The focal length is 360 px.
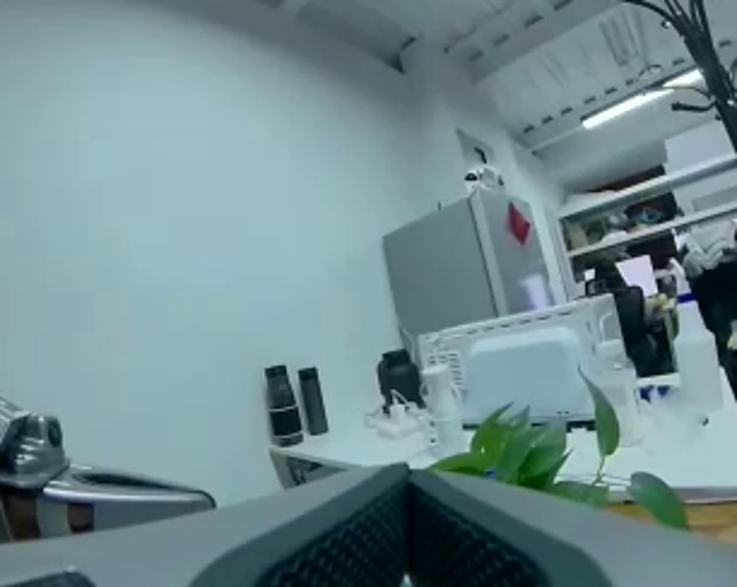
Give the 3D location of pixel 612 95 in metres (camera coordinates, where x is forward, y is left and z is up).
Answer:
(2.716, -2.274, 1.889)

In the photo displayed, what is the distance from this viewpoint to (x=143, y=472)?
2.755 feet

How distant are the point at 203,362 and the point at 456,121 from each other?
1816 millimetres

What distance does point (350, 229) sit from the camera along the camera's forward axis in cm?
150.5

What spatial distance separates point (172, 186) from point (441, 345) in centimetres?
93.6

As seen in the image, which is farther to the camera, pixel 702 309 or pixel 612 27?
pixel 612 27

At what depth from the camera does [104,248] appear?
0.90 metres

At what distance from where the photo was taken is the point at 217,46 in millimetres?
1240

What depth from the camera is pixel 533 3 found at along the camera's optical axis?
173.0 cm

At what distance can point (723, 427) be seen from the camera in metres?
0.40

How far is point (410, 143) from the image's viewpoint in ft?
6.38

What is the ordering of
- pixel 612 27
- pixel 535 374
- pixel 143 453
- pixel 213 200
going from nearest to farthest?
pixel 535 374 < pixel 143 453 < pixel 213 200 < pixel 612 27

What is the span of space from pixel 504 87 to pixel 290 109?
2055mm

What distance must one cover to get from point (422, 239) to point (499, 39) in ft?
5.79

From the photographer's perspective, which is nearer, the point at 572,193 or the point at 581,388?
the point at 581,388

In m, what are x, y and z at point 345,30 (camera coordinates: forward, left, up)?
(1.829, 0.159, 1.522)

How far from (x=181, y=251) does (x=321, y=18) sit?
1.54 m

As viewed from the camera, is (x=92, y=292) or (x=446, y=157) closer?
(x=92, y=292)

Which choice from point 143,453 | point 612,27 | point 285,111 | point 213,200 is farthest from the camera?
point 612,27

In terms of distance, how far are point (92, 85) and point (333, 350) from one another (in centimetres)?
120.8

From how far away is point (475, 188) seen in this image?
126.8 centimetres

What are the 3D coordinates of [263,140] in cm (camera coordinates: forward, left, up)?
(130.8, 40.6, 57.8)

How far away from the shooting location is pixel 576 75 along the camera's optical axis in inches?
96.94
